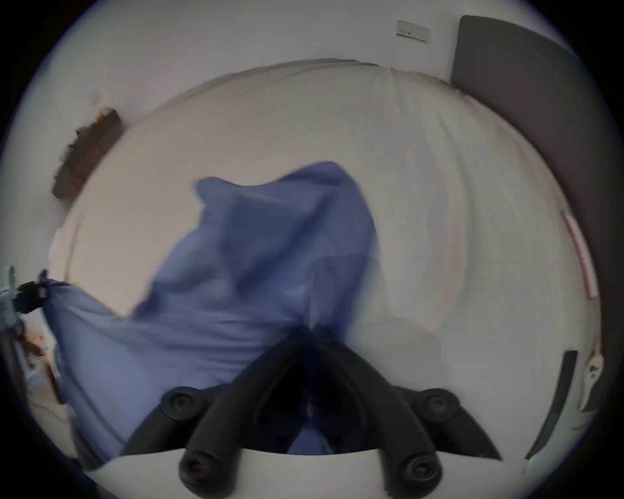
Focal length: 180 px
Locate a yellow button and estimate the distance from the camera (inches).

not visible

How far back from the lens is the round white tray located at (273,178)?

not in the image

If I'm looking through this camera, how far away is the bed located at (439,203)?

5.7 in

